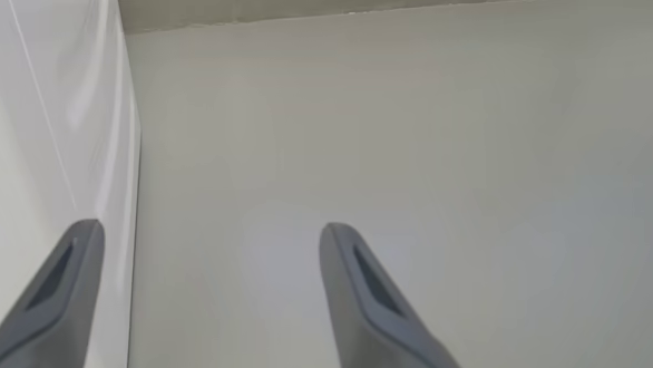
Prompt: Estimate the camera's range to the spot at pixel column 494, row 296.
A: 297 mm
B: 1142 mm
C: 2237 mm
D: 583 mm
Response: D

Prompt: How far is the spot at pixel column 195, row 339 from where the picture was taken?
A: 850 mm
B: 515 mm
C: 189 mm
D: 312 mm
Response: B

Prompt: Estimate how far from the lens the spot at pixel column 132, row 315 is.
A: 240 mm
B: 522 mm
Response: B

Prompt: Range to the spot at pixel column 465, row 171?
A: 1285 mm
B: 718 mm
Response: B

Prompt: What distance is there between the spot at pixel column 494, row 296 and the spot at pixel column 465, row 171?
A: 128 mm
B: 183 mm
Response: B

